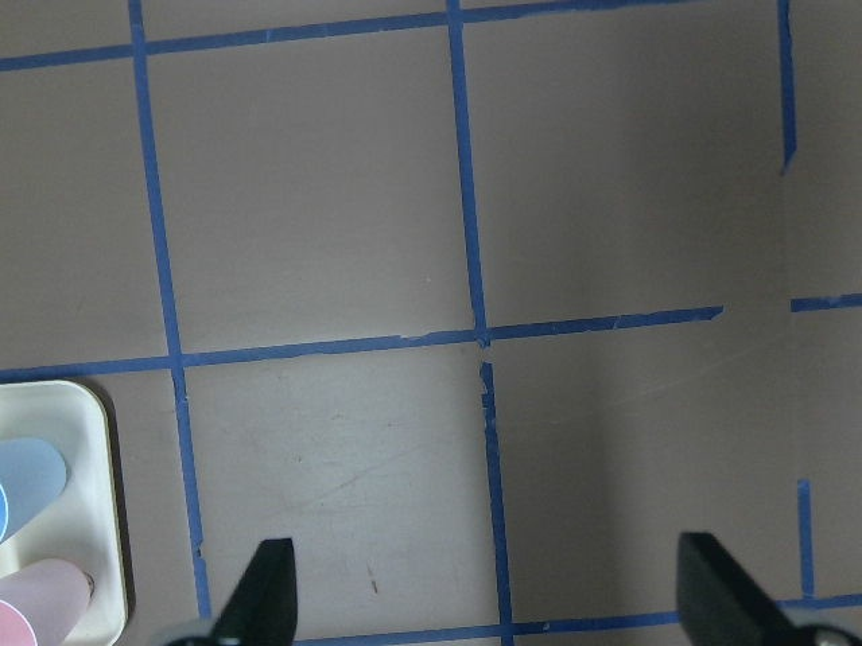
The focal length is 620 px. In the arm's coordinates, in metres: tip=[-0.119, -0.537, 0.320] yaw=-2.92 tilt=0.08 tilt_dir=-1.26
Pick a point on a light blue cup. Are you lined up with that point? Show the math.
Light blue cup: at (31, 463)
Going straight down, the gripper lands at: (457, 387)
Gap right in the picture ~ -0.313 m
Gap up in the picture ~ -0.046 m
Picture right, in the arm's axes = (cos(yaw), sin(yaw)) = (cos(-2.92), sin(-2.92)) = (-0.976, -0.220)
Picture up, in the arm's axes = (-sin(yaw), cos(yaw)) = (0.220, -0.976)
Move = gap right * picture right + gap up * picture up = -0.313 * (-0.976, -0.220) + (-0.046) * (0.220, -0.976) = (0.295, 0.114) m
New position = tip + move = (-0.119, -0.537) + (0.295, 0.114) = (0.176, -0.423) m
Length of the move = sqrt(0.295**2 + 0.114**2) = 0.316 m
Lined up (within 0.02 m)? 0.316 >= 0.02, so no
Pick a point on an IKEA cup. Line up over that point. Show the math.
IKEA cup: at (46, 595)
Going straight down, the gripper lands at: (457, 387)
Gap right in the picture ~ -0.301 m
Gap up in the picture ~ -0.141 m
Picture right, in the arm's axes = (cos(yaw), sin(yaw)) = (cos(-2.92), sin(-2.92)) = (-0.976, -0.220)
Picture up, in the arm's axes = (-sin(yaw), cos(yaw)) = (0.220, -0.976)
Move = gap right * picture right + gap up * picture up = -0.301 * (-0.976, -0.220) + (-0.141) * (0.220, -0.976) = (0.263, 0.204) m
New position = tip + move = (-0.119, -0.537) + (0.263, 0.204) = (0.144, -0.333) m
Length of the move = sqrt(0.263**2 + 0.204**2) = 0.333 m
Lined up already (within 0.02 m)? 0.333 >= 0.02, so no
